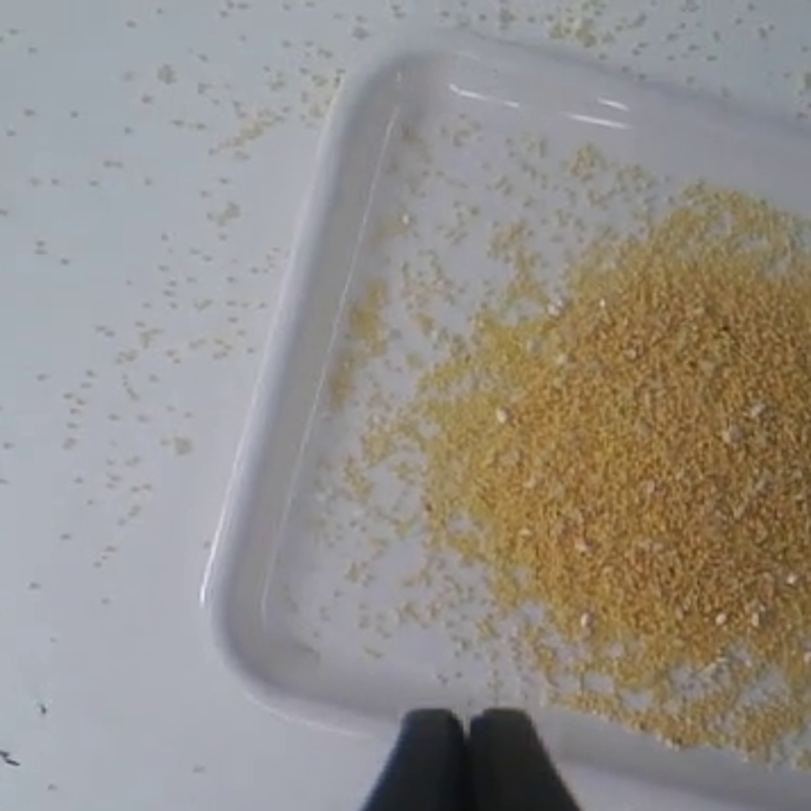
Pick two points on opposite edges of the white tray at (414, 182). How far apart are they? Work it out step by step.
True span ≈ 19.0 cm
Edge pixels: (627, 773), (785, 126)
Span in the image = √((785 - 627)² + (773 - 126)²) = 666 px
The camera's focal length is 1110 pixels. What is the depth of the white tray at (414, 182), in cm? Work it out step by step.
Depth = focal length · true span / span in the image = 1110 · 19.0 / 666 = 31.7 cm
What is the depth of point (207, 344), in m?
0.311
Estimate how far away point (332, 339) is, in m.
0.312
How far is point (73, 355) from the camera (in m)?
0.308
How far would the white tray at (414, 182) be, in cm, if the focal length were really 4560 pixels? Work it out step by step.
Depth = focal length · true span / span in the image = 4560 · 19.0 / 666 = 130.1 cm
